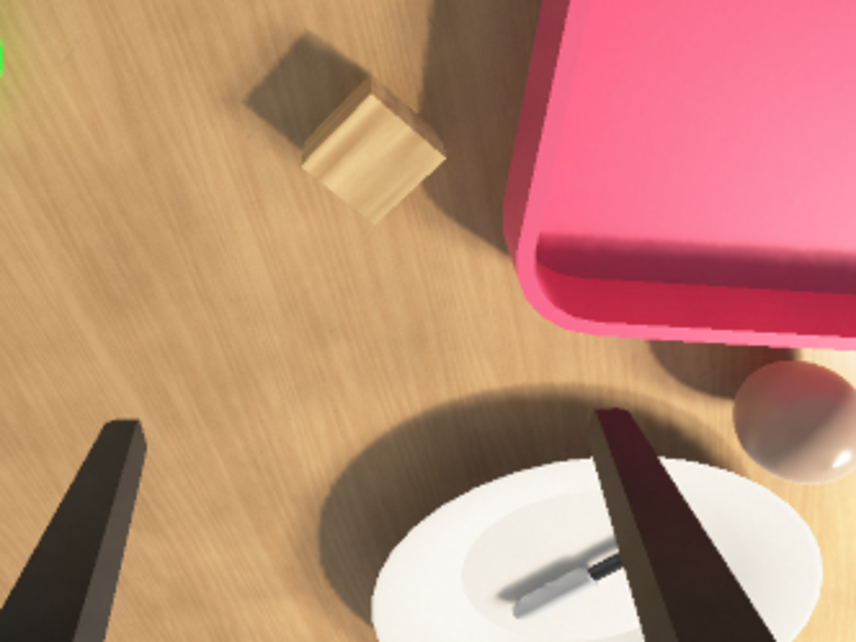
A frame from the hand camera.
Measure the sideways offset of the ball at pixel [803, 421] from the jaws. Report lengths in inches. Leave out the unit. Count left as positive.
-5.8
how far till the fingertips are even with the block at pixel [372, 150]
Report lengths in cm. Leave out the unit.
9.8
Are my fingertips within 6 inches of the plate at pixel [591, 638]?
Nope
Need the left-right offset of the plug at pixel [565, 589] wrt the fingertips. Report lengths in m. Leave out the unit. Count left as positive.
-0.094
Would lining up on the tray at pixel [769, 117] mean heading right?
Yep
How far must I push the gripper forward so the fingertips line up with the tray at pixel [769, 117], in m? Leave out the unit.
0.110
